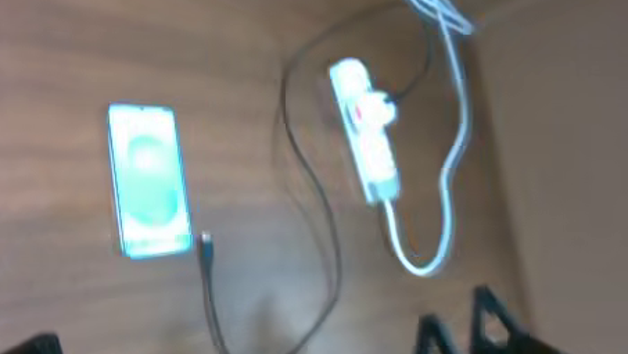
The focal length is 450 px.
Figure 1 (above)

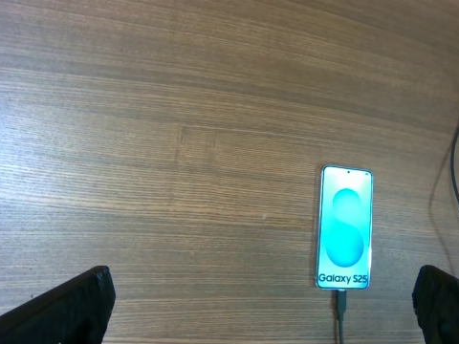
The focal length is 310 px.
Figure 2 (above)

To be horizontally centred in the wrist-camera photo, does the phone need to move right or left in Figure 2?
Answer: left
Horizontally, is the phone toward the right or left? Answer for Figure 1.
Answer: left
